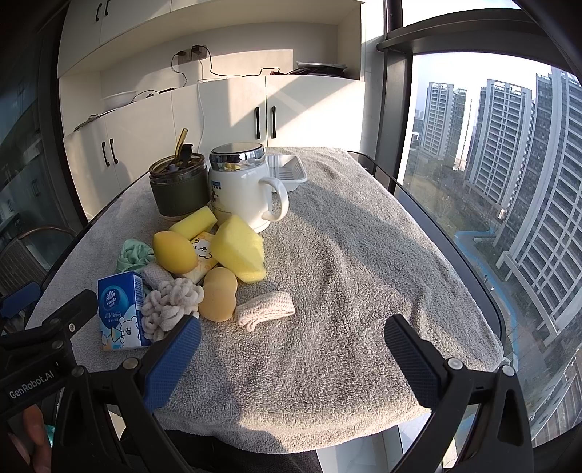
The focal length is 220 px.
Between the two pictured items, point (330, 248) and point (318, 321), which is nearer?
point (318, 321)

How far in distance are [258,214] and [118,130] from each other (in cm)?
96.5

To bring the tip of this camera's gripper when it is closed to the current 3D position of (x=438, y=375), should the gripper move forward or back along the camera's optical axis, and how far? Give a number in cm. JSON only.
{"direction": "back", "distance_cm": 7.2}

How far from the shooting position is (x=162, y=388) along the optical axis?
6.3 cm

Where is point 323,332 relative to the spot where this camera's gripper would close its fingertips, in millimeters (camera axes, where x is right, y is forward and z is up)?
(29, 71, -40)

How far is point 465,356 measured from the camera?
161mm

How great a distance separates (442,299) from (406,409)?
0.142 metres

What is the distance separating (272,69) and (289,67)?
94 millimetres

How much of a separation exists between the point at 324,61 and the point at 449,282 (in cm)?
125.6

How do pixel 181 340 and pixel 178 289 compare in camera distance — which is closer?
pixel 181 340

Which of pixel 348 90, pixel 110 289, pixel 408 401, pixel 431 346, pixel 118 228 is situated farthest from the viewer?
pixel 348 90

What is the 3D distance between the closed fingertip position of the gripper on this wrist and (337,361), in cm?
8.4

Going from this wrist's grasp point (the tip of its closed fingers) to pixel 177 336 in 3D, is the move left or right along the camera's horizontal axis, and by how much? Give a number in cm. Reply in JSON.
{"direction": "left", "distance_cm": 5.2}

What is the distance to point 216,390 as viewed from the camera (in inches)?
5.99

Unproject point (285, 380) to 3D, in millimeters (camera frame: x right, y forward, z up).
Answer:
(-5, 163, -106)

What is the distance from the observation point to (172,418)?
5.15 inches

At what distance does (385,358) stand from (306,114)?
2.789ft

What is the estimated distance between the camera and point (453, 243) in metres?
0.316

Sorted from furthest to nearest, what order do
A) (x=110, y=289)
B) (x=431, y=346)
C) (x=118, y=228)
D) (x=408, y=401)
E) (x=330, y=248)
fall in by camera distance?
(x=118, y=228)
(x=330, y=248)
(x=110, y=289)
(x=408, y=401)
(x=431, y=346)

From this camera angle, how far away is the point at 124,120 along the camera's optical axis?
0.646 m

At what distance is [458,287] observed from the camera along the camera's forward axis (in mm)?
230

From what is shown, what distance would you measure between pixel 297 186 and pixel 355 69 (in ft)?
2.341

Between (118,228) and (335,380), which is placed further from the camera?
(118,228)

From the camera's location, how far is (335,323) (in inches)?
8.15

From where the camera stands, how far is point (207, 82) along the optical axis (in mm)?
623

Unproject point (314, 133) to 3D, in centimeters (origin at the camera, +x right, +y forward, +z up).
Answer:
(9.2, 79.5, 47.2)

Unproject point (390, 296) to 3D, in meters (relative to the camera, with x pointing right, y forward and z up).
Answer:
(0.111, 0.230, -0.050)
